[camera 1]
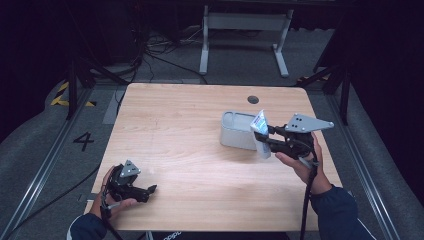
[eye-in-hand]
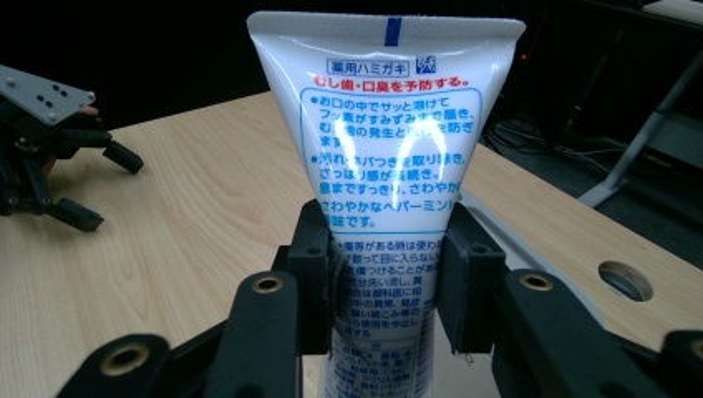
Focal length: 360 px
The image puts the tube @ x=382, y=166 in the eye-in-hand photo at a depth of 77 millimeters.
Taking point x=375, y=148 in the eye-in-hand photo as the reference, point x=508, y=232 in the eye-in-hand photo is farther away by 164 millimeters.
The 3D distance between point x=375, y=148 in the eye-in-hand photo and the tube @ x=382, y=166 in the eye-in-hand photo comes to 4 millimeters.
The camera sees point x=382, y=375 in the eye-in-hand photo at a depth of 87 millimeters.
